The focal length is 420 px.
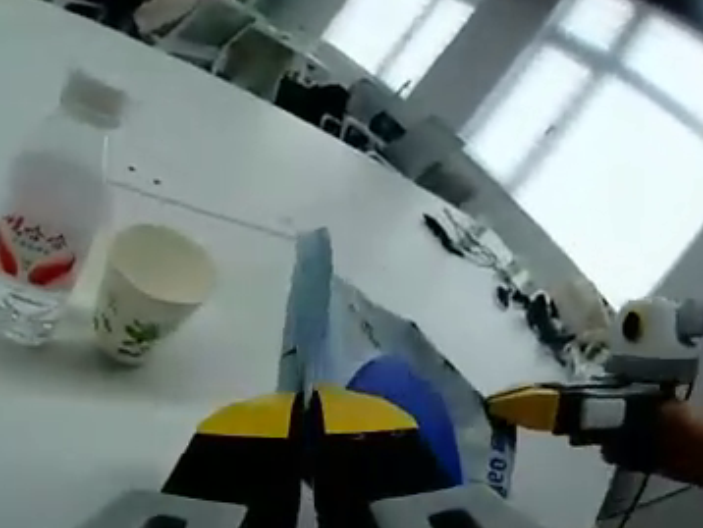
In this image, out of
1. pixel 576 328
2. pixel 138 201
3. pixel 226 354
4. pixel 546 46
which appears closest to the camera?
pixel 226 354

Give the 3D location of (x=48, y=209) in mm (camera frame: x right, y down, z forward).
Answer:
(-133, -21, 147)

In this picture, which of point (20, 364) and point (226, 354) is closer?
point (20, 364)

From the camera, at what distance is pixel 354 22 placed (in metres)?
3.832

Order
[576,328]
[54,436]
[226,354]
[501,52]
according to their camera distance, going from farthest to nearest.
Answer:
1. [501,52]
2. [576,328]
3. [226,354]
4. [54,436]

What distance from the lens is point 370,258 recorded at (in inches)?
26.98

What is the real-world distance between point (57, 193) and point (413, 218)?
0.997 metres

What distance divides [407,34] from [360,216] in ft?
10.754

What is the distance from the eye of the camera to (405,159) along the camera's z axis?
7.225 ft

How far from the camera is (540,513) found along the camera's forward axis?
44.5cm

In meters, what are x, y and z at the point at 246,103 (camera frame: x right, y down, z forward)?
(-0.241, -0.376, 0.899)

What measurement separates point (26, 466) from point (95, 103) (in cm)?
19.0

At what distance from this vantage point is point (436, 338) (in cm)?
62.8

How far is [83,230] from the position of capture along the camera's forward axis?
167 mm

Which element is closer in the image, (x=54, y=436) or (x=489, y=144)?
(x=54, y=436)

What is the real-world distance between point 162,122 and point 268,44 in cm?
289.9

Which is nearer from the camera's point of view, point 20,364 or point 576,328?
point 20,364

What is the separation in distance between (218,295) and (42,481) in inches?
9.48

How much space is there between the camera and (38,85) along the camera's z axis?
0.378 meters

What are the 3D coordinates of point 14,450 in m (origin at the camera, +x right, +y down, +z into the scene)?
(-0.172, 0.109, 0.151)

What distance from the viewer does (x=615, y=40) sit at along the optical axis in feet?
6.896

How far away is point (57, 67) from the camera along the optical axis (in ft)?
1.444

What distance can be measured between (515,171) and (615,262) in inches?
35.25
